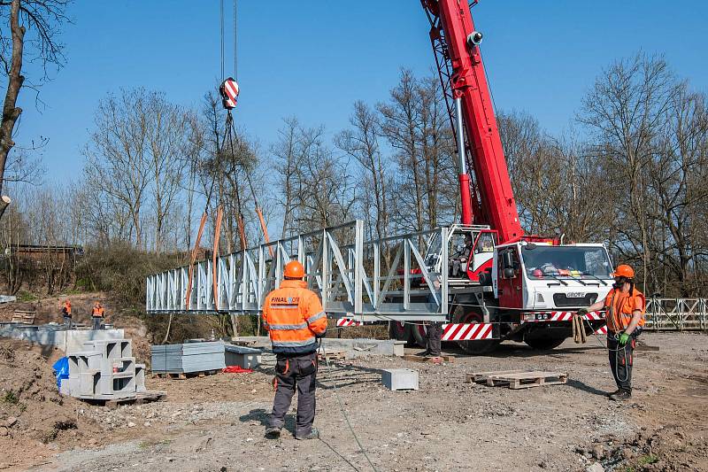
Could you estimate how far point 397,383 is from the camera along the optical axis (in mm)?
9000

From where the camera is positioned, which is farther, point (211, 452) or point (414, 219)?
point (414, 219)

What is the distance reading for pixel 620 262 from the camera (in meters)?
31.4

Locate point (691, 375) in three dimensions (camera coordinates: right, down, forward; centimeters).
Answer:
(569, 236, 1049)

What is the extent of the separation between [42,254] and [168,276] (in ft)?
65.9

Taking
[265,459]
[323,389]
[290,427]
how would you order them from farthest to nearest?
[323,389] → [290,427] → [265,459]

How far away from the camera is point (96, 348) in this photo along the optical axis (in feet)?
31.0

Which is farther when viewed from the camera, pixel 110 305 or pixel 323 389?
pixel 110 305

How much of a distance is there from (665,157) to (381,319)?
27567 mm

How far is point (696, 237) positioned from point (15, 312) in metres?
32.7

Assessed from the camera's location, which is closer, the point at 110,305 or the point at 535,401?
the point at 535,401

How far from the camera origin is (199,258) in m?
32.2

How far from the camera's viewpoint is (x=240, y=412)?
7.89 metres

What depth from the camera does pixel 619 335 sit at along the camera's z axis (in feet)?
26.6

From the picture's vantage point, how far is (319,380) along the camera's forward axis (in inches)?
412

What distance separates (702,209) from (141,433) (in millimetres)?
29359

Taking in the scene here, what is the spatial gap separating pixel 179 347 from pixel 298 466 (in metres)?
8.15

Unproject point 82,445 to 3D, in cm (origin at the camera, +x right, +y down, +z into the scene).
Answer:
(-284, 220, 652)

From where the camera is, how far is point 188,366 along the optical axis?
1259cm

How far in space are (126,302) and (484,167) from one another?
78.4ft

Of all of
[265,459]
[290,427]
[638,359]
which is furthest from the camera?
[638,359]

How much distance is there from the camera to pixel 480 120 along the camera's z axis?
14.2 m

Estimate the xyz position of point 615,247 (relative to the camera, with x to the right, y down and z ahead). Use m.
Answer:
(13.19, 0.58, 31.39)
